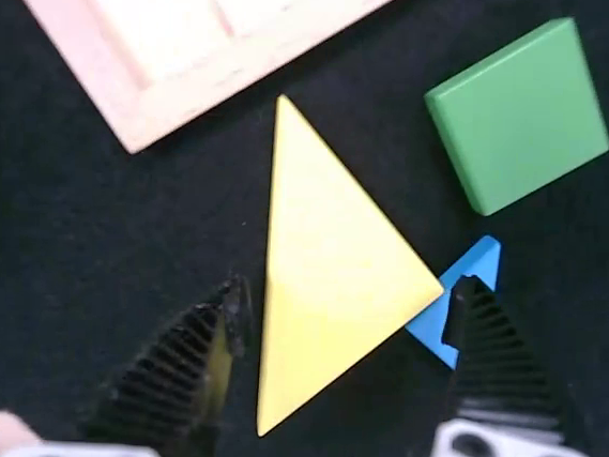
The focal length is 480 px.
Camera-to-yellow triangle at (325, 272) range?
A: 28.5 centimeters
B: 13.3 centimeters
B: 13.3 centimeters
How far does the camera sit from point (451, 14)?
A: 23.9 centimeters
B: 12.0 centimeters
B: 12.0 centimeters
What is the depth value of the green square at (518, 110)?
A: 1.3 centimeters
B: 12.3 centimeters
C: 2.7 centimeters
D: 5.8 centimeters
B: 12.3 centimeters
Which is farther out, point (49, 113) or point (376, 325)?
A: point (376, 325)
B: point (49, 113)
A: point (376, 325)
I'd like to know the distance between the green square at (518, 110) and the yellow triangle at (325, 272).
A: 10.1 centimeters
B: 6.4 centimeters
B: 6.4 centimeters
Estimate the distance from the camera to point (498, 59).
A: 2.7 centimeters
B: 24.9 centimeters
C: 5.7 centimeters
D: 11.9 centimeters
D: 11.9 centimeters
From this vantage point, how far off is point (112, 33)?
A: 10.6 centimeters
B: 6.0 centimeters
A: 10.6 centimeters
